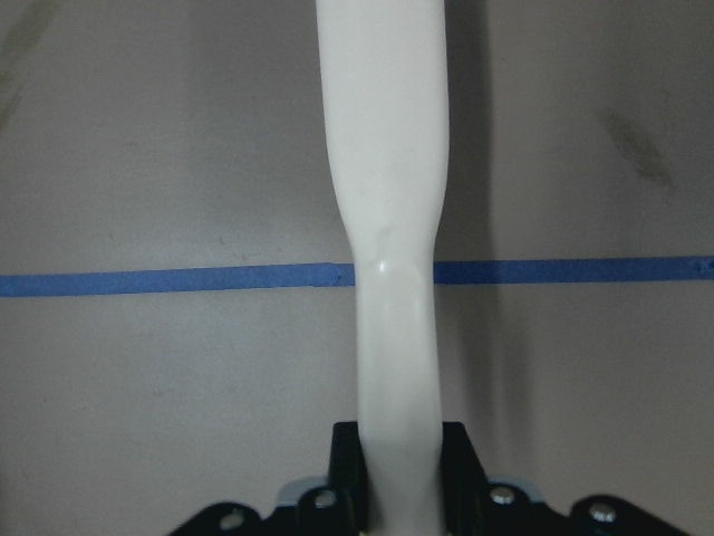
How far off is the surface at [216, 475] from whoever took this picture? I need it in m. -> It's 0.242 m away.
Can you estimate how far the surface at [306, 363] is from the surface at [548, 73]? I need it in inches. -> Estimated: 6.3 in.
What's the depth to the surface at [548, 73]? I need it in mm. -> Somewhere near 211 mm.
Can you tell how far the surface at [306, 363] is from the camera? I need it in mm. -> 233 mm.
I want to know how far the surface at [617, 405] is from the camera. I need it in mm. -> Roughly 228 mm.
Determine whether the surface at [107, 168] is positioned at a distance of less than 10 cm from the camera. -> no
